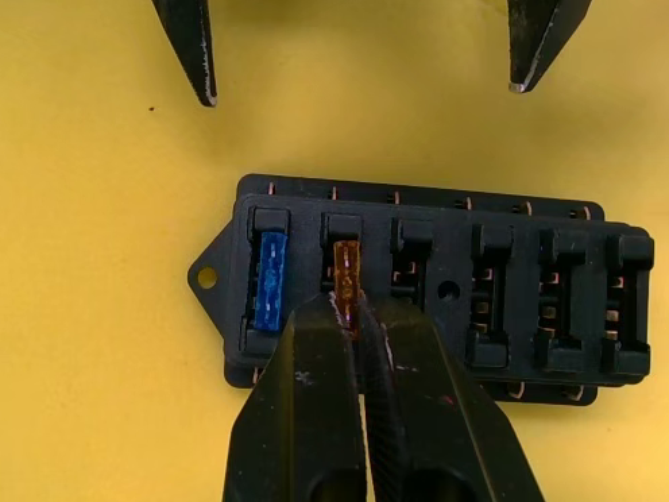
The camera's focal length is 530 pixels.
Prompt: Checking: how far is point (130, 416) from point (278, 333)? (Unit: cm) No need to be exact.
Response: 5cm

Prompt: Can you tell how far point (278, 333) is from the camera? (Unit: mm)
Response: 107mm

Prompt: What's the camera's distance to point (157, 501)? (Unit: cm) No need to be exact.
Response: 12cm

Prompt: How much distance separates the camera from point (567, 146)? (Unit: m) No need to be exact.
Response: 0.15m

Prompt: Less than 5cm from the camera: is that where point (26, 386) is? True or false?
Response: False

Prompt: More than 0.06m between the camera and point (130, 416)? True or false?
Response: True

